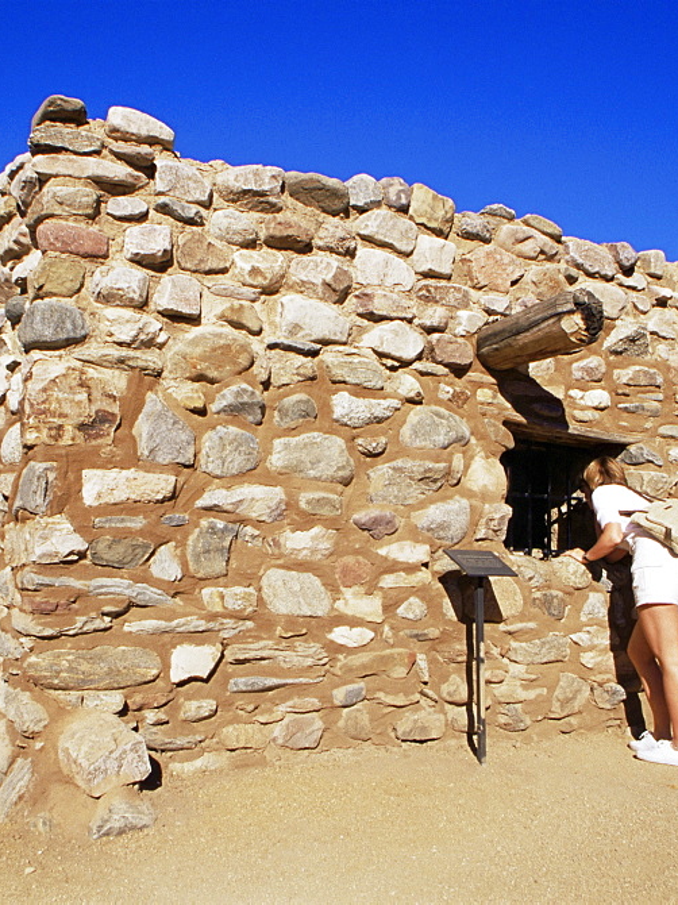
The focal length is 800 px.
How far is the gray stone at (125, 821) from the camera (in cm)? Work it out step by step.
Opposite edges: (89, 826), (152, 810)
Real size ≈ 24.0 cm
Size in the image = √((152 − 89)² + (826 − 810)²) = 65 px
Distance from the camera = focal length × real size ÷ size in the image = 800 × 24.0 ÷ 65 = 295.4 cm
